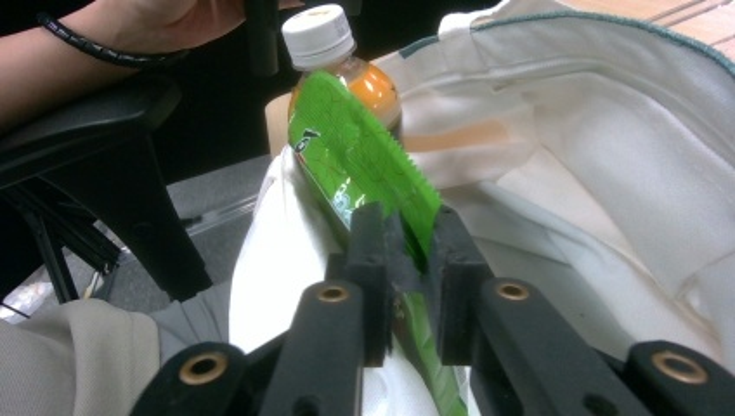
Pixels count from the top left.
the spot at pixel 347,56 observed depth ... 17.8 centimeters
the spot at pixel 87,189 / the spot at pixel 486,196 distance ... 37.8 centimeters
distance the spot at pixel 347,56 to the spot at pixel 510,255 ... 15.8 centimeters
more distant: the spot at pixel 25,71 or the spot at pixel 669,227 ... the spot at pixel 25,71
distance camera to the spot at pixel 486,196 ... 26.5 centimeters
the spot at pixel 87,189 distance to camera ... 37.3 centimeters
